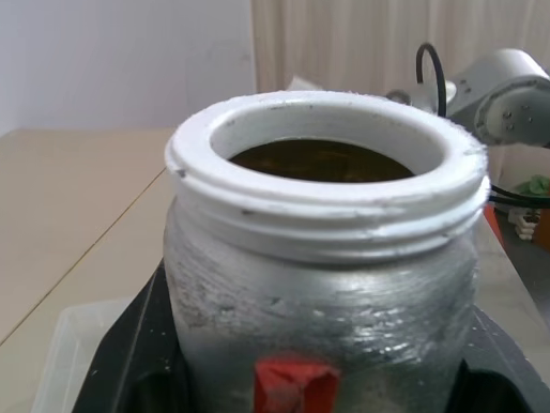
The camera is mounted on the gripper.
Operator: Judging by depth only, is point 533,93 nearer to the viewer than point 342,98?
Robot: No
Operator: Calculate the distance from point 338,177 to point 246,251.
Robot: 2.7 centimetres
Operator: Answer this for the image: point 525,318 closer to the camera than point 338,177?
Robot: No
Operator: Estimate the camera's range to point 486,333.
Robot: 6.9 centimetres
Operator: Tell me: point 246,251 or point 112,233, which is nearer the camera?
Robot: Point 246,251
